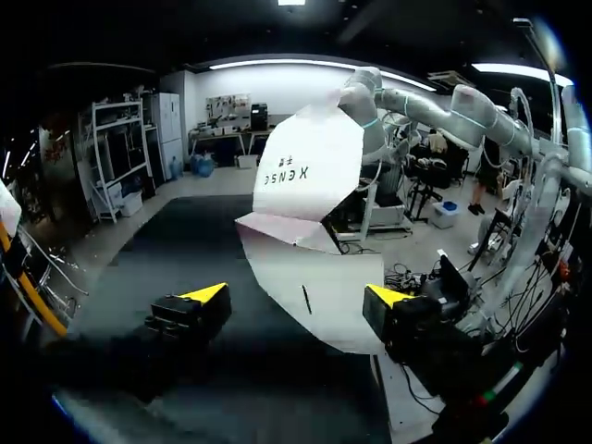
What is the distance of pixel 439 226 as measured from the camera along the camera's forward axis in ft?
6.64

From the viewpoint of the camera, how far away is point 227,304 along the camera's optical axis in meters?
0.10

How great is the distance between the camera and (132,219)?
205.4 cm

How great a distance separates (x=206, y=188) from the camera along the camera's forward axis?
9.925ft

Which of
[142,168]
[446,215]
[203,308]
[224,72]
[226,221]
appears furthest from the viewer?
[224,72]

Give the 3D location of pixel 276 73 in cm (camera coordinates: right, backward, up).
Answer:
(-53.8, -389.6, 357.9)

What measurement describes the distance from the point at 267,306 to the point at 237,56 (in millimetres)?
5196

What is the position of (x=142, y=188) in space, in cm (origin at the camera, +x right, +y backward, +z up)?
(-269.2, -258.9, 50.0)

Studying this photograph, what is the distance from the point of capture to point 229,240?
0.52 metres

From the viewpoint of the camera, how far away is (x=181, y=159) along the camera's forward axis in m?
3.82

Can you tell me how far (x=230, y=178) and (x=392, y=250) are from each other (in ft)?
9.68

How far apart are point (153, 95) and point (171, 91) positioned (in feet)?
3.29

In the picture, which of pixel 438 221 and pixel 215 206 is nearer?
pixel 215 206

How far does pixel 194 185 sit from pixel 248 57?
131.19 inches

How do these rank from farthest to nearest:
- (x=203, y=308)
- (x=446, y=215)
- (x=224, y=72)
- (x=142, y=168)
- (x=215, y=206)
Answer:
(x=224, y=72), (x=142, y=168), (x=446, y=215), (x=215, y=206), (x=203, y=308)

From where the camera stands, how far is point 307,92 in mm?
4144

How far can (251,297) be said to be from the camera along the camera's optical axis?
353 millimetres

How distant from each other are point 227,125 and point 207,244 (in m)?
4.80

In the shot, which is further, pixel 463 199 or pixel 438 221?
pixel 463 199

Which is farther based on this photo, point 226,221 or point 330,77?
point 330,77

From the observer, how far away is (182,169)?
391.0cm

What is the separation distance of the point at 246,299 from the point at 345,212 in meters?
1.88

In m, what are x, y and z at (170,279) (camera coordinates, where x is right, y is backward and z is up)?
(-0.296, -0.369, -0.147)
